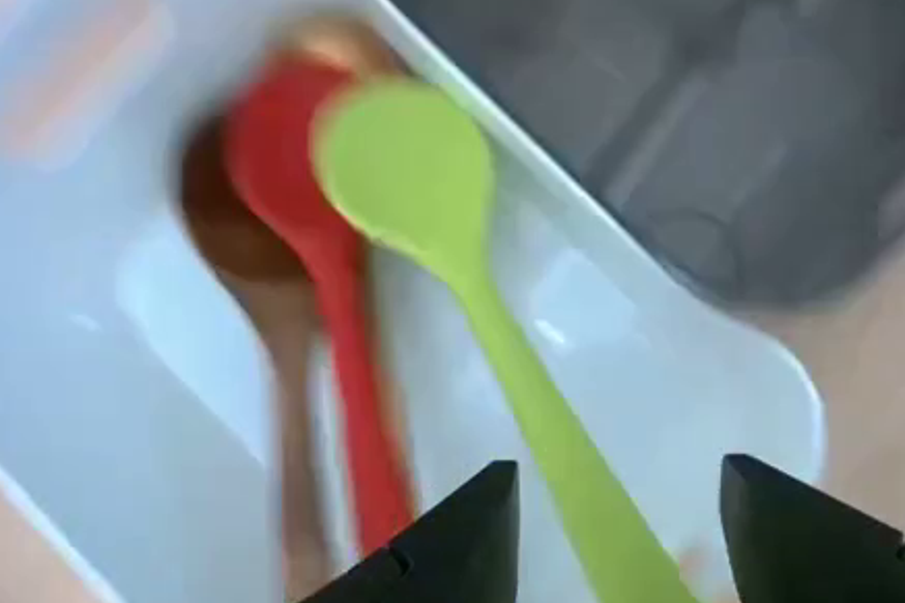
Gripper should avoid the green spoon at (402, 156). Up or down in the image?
down
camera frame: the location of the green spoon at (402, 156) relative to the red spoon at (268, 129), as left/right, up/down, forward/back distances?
right 4.3 centimeters; down 1.5 centimeters; back 2.5 centimeters
